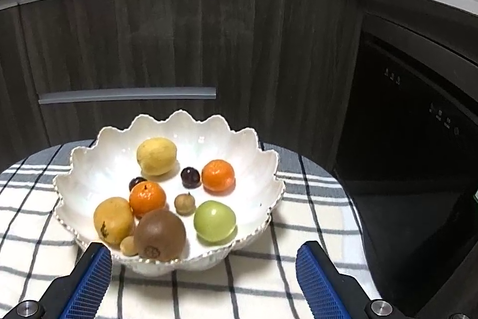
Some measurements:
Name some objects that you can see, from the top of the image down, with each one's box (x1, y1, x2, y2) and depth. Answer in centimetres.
1. white scalloped bowl: [54, 111, 284, 277]; 43.2 cm
2. dark purple grape: [181, 167, 201, 189]; 42.7 cm
3. yellow mango: [93, 197, 134, 246]; 33.4 cm
4. brown kiwi: [134, 208, 186, 261]; 30.6 cm

